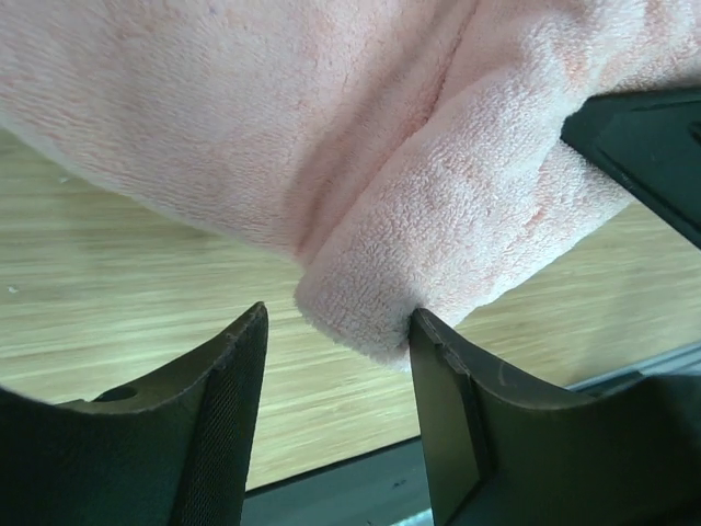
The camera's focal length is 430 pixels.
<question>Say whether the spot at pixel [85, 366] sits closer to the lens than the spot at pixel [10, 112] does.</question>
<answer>No.</answer>
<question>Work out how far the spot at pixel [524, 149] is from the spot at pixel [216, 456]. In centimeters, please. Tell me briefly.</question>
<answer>Straight line: 12.3 centimeters.</answer>
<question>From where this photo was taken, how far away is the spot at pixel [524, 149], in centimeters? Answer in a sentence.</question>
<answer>It's roughly 13.7 centimeters from the lens.</answer>
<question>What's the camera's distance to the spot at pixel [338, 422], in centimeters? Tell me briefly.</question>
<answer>Somewhere near 26.5 centimeters.</answer>
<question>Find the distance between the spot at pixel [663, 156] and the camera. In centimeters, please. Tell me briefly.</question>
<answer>13.4 centimeters or so.</answer>
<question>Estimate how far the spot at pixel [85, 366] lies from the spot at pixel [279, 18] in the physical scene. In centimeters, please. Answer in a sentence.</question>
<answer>That's roughly 14.8 centimeters.</answer>
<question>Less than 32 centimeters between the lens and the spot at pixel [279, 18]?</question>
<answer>Yes.</answer>
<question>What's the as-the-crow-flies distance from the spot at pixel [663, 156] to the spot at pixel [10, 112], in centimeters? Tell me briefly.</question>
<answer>Estimated: 19.4 centimeters.</answer>
